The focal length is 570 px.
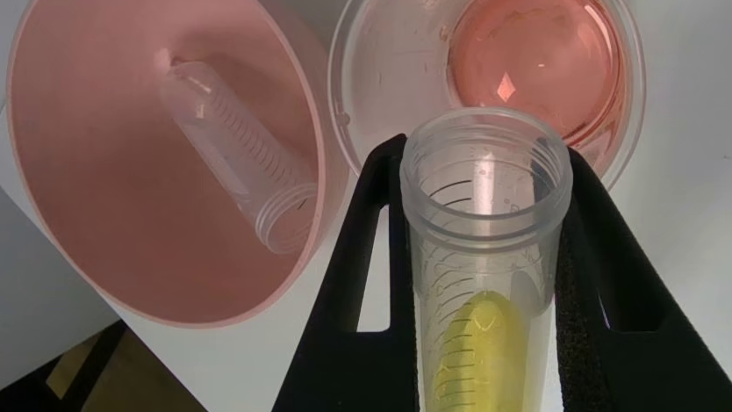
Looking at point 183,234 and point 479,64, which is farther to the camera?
point 183,234

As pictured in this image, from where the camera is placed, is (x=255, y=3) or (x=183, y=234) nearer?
(x=255, y=3)

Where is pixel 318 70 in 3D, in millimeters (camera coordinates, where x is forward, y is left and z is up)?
(209, 17, 50)

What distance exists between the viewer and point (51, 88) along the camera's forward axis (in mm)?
259

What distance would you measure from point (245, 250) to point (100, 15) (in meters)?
0.120

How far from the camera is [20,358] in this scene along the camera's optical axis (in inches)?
27.67

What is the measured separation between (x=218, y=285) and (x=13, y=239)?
31.9 cm

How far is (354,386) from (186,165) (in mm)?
247

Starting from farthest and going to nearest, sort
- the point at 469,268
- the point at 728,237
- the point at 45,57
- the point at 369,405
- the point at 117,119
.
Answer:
the point at 117,119 → the point at 45,57 → the point at 728,237 → the point at 469,268 → the point at 369,405

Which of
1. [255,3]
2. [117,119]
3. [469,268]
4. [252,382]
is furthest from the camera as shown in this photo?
[252,382]

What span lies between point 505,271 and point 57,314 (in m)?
0.700

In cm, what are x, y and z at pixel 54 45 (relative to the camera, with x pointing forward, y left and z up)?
(25.1, 13.1, 6.8)

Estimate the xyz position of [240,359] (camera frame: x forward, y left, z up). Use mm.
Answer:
(351, 73, -91)

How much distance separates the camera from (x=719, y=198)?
0.215m

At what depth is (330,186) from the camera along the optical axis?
0.679 ft

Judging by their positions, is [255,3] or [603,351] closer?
[603,351]

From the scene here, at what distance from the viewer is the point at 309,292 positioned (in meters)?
0.317

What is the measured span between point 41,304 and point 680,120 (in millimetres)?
640

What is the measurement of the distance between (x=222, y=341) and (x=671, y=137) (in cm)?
27.1

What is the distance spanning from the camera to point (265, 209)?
0.225 meters

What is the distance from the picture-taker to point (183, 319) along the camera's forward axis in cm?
24.5

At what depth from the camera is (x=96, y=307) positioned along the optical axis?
77.9 centimetres

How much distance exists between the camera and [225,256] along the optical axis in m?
0.278
